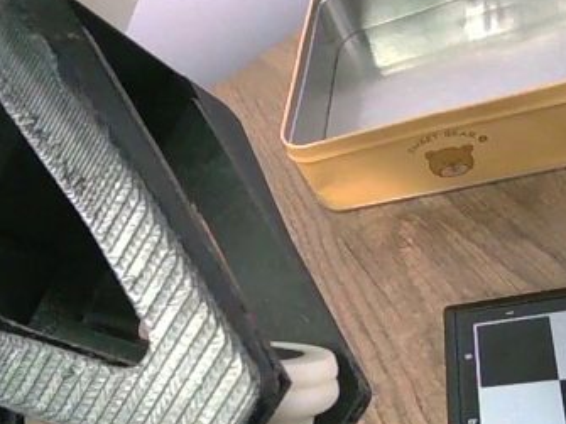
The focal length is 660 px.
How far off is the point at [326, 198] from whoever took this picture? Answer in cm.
40.7 cm
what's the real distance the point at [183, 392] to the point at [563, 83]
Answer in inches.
11.7 in
